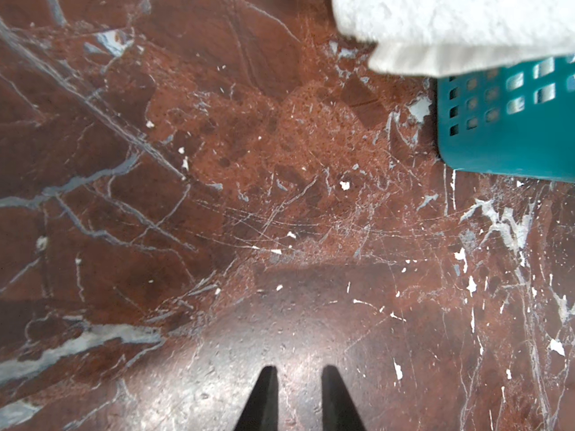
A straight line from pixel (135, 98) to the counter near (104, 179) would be 3.4 centimetres long.
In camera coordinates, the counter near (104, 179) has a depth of 12.4 centimetres.
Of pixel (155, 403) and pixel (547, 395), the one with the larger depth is pixel (547, 395).
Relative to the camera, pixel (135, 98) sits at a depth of 12.9 centimetres.
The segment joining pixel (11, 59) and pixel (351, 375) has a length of 20.3 centimetres.
